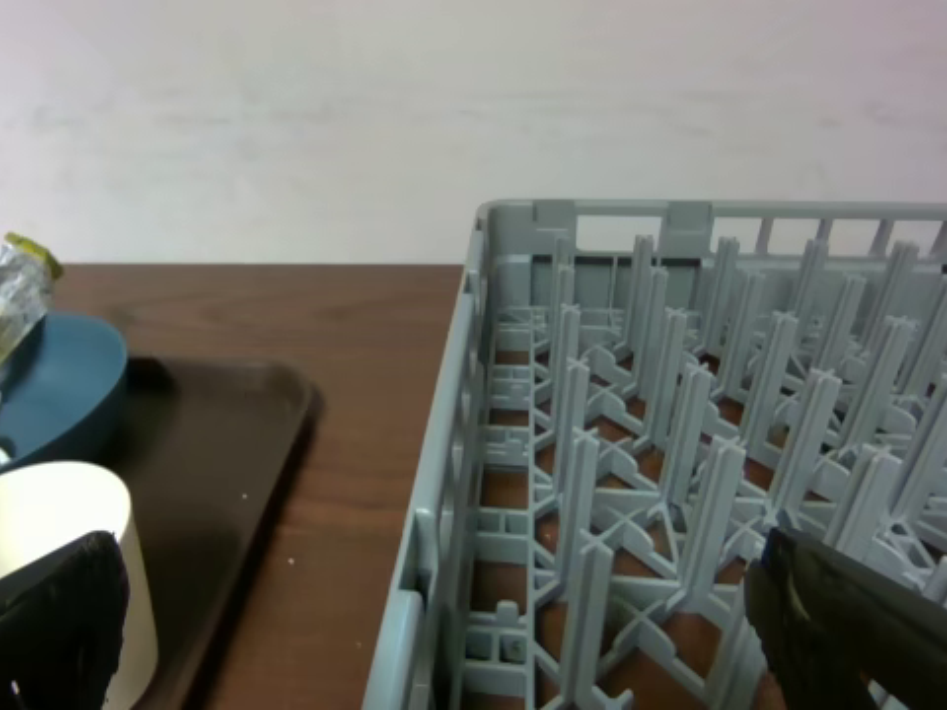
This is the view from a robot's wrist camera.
Operator: If the camera had to face the brown serving tray near column 204, row 452 squarely, which way would it rotate, left or right?
Robot: left
Operator: In which direction, right or left, would the cup near column 50, row 501 travel across the frame if it were taken away from the middle?
Robot: left
Operator: The brown serving tray near column 204, row 452 would fall on which page of a book spread, left or right, if the image is printed mirrored?
Robot: right
